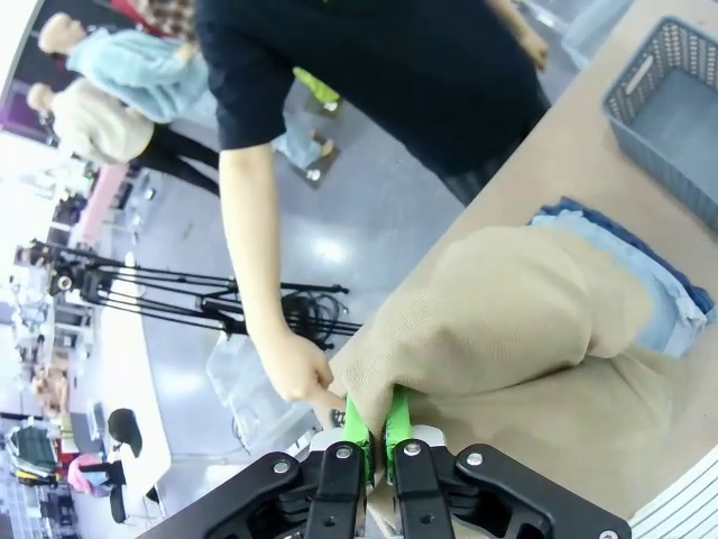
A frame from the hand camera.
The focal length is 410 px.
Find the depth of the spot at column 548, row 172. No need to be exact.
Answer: 62 centimetres
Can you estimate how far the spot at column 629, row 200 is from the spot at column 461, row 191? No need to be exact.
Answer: 43 centimetres
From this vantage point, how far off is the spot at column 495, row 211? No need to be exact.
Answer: 68 centimetres
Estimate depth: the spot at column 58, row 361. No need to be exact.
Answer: 532 centimetres
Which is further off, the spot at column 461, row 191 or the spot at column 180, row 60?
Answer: the spot at column 180, row 60
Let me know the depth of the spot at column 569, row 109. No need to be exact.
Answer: 61 centimetres
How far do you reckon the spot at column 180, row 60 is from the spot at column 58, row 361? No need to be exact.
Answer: 620 centimetres
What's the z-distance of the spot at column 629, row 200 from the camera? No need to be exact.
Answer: 53 centimetres
